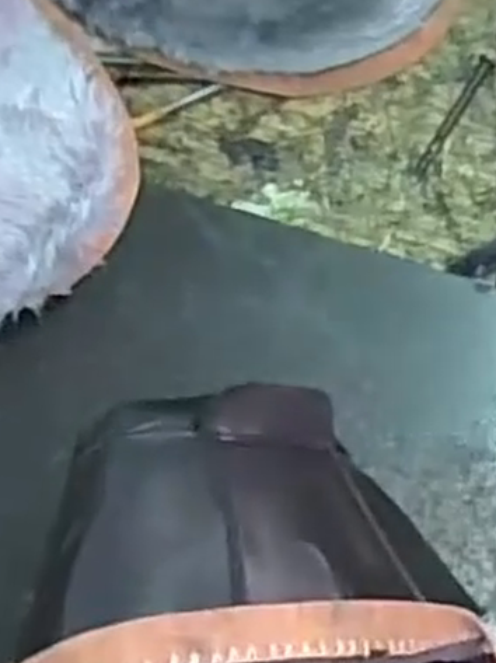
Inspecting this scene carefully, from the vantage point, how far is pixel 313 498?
1.167 ft

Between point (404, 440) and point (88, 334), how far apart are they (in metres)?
0.145

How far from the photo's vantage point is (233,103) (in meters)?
0.530

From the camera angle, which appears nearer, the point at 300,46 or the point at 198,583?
the point at 198,583

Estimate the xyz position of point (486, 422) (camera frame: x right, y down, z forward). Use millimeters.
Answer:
(103, 39, 443)

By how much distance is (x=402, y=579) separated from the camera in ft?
1.181

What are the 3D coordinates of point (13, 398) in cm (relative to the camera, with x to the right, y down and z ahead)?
(-10.0, 2.8, 46.0)

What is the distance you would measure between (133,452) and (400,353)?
155mm

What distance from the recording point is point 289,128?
52.3cm

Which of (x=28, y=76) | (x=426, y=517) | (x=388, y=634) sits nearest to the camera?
(x=388, y=634)

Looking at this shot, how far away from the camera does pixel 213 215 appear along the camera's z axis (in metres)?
0.480

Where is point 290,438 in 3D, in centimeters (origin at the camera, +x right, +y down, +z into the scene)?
(1.5, 3.7, 36.7)

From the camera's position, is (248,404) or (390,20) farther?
(390,20)

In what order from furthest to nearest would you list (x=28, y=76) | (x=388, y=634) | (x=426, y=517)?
(x=28, y=76)
(x=426, y=517)
(x=388, y=634)

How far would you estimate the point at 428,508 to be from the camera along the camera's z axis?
0.435 m

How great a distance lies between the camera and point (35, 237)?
0.462 meters

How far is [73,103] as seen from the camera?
0.483 meters

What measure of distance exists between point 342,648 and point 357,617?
0.042ft

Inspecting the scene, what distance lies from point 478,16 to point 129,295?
0.234 m

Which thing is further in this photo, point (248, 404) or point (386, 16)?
point (386, 16)

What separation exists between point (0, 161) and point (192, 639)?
25.5 centimetres

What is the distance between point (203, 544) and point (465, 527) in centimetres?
13.6

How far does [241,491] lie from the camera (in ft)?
1.118
